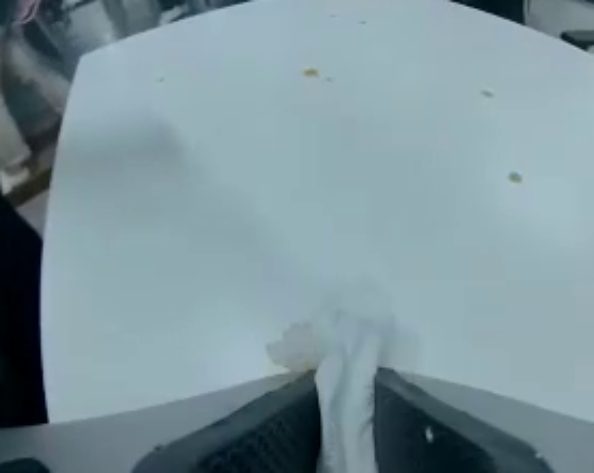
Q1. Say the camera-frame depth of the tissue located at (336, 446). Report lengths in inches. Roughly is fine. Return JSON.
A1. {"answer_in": 4}

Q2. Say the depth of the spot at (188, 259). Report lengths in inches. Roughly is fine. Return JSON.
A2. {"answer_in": 7}

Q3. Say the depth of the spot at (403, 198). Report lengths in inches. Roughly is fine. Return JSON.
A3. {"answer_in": 7}

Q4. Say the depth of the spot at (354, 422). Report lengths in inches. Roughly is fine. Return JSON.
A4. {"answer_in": 4}

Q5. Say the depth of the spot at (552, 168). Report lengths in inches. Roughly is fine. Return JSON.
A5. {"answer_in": 7}

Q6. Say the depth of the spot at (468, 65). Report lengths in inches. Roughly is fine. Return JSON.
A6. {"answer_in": 11}

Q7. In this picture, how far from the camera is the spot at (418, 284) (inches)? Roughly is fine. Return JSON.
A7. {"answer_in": 5}

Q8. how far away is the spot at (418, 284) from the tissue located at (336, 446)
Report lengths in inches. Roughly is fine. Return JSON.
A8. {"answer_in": 3}

